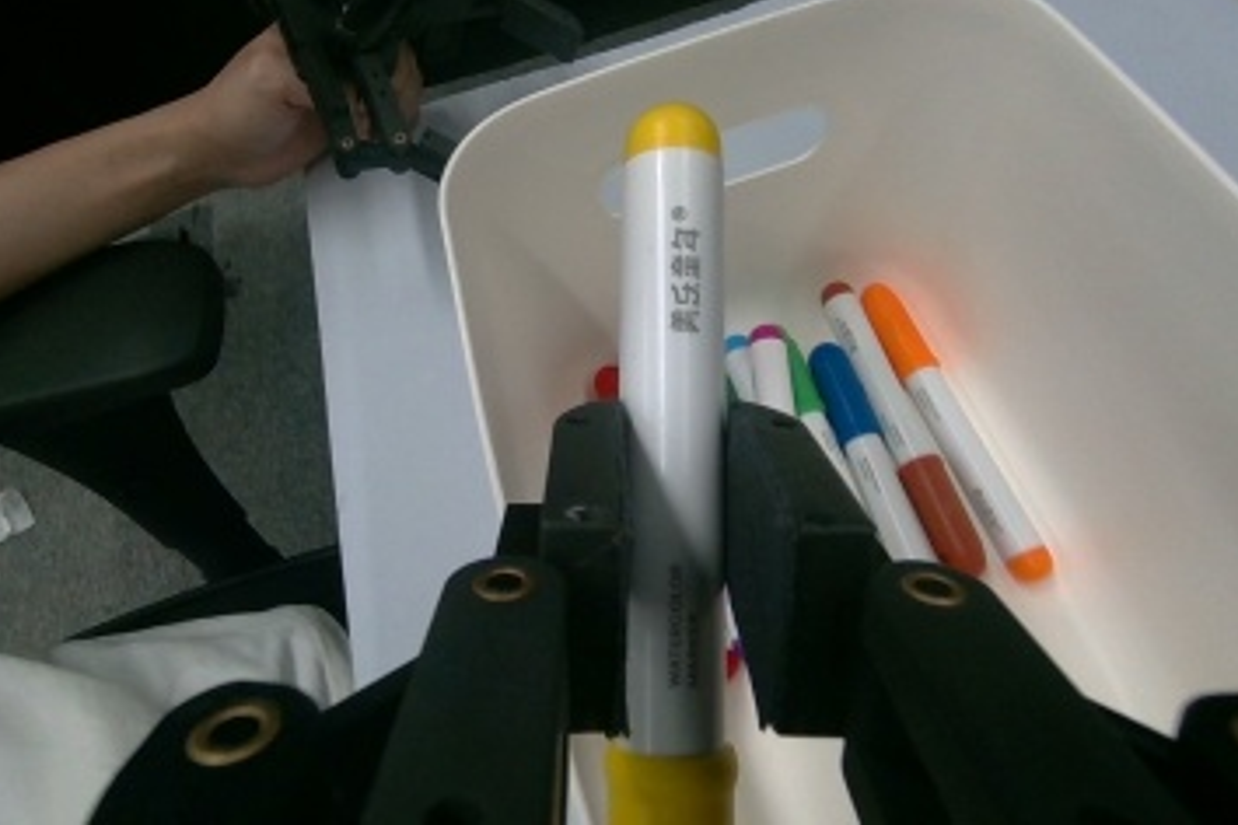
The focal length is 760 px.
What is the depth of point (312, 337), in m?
1.251
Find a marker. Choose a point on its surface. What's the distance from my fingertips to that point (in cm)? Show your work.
Where the fingertips would meet: at (657, 450), depth ≈ 11.2 cm
Marker: at (1022, 550), depth ≈ 26.8 cm
Forward = object depth − fingertip depth = 26.8 − 11.2 = 15.6 cm
Right of the fingertips ≈ 14.2 cm
Down from the fingertips ≈ 4.5 cm
Straight-line distance = √(forward² + right² + down²) = √(15.6² + 14.2² + 4.5²) = 21.6 cm
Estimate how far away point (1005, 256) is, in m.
0.266
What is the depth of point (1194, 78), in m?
0.379
